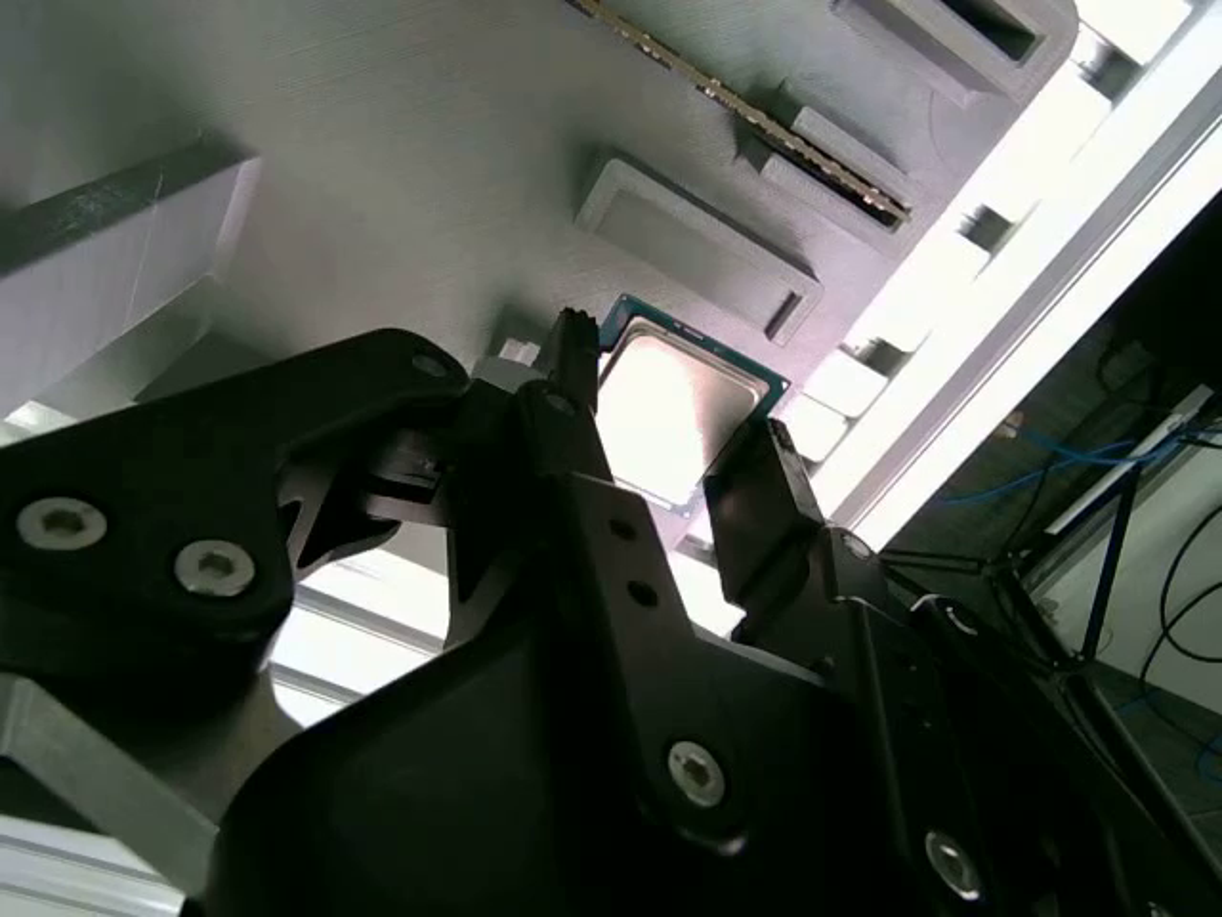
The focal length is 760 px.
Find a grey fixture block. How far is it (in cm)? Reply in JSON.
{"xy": [642, 214], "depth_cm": 16.5}
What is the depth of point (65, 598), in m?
0.061
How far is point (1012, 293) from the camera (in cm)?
19.5
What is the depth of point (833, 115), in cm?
16.6
